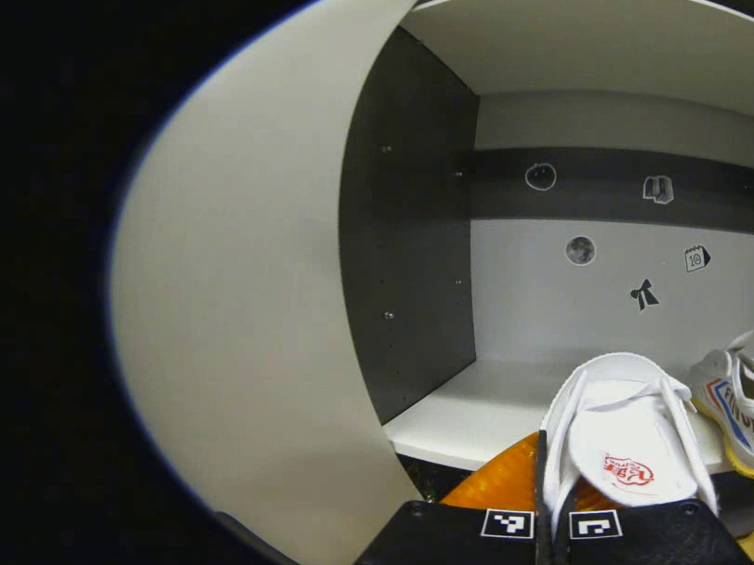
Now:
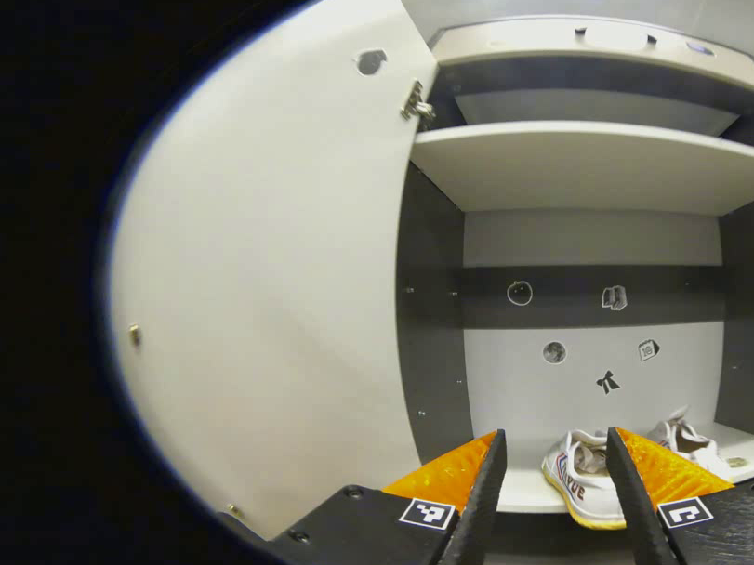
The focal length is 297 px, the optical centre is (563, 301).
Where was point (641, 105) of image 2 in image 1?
out of view
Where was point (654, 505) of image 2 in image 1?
on the gripper
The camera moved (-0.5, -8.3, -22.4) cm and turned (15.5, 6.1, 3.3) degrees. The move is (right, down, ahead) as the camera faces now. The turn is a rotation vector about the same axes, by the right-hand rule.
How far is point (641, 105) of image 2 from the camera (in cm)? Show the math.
Match in image 1: out of view, so can't triangulate
Estimated depth ≈ 35.1 cm
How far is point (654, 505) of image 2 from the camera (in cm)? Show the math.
Match in image 1: it moves with the camera, so can't triangulate
Estimated depth ≈ 7.3 cm
